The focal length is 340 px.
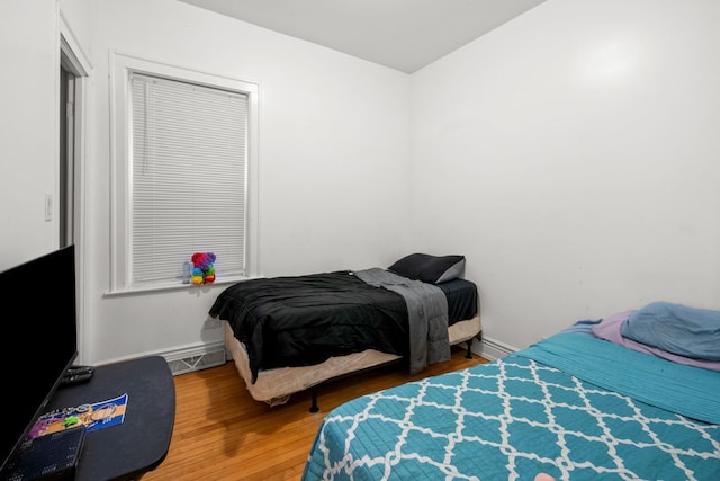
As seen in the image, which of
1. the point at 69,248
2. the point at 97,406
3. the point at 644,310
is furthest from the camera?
the point at 644,310

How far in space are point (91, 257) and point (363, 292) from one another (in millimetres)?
1935

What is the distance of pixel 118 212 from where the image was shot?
8.15 ft

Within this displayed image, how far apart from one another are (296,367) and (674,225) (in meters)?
2.32

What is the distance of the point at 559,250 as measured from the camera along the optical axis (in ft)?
8.08

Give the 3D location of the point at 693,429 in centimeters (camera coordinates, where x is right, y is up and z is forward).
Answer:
(114, -64, 116)

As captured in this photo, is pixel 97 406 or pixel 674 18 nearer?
pixel 97 406

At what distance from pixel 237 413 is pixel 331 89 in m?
2.87

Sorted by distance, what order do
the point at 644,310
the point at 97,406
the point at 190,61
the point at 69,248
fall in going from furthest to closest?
the point at 190,61 > the point at 644,310 > the point at 69,248 > the point at 97,406

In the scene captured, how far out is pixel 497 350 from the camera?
292cm

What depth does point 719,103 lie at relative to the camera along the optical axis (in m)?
1.74

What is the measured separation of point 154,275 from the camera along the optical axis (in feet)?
8.75

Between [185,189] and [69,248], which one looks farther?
[185,189]

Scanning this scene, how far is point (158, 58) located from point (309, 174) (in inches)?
56.9

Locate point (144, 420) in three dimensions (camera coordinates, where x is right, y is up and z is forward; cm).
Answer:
(-65, -54, 102)

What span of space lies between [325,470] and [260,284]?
5.75ft

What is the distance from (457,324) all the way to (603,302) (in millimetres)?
1049

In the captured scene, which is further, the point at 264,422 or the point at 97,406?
the point at 264,422

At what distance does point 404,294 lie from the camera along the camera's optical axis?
2523 millimetres

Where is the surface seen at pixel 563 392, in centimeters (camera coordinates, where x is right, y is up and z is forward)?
(83, -62, 138)

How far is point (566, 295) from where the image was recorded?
2.43 metres

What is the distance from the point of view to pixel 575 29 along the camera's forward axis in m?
2.32

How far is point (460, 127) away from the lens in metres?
3.22
